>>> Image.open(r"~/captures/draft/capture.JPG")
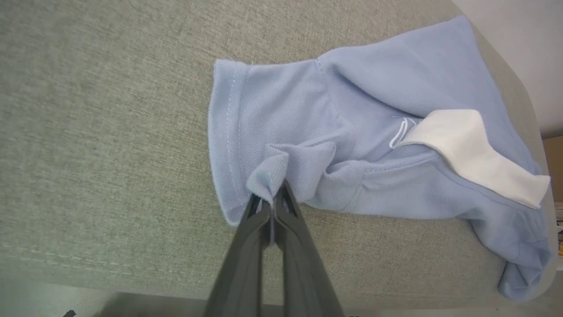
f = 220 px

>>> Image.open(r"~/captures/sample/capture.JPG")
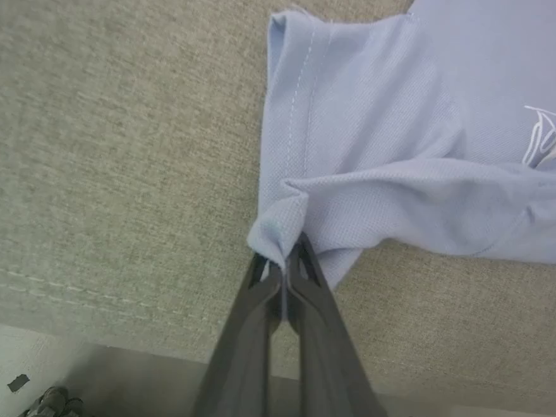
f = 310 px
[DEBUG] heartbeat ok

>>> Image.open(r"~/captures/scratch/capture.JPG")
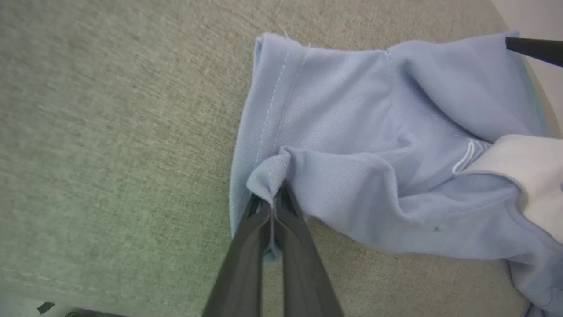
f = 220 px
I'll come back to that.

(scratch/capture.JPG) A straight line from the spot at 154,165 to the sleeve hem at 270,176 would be 0.046 m long.
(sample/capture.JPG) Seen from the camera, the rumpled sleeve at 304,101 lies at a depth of 0.120 m.
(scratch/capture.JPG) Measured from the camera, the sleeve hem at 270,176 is 0.083 m away.
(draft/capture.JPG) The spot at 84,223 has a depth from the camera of 0.109 m.
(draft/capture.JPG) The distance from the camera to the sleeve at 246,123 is 0.132 m.
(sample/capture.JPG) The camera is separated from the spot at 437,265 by 0.152 m.
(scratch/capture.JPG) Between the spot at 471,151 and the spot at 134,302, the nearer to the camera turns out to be the spot at 134,302.
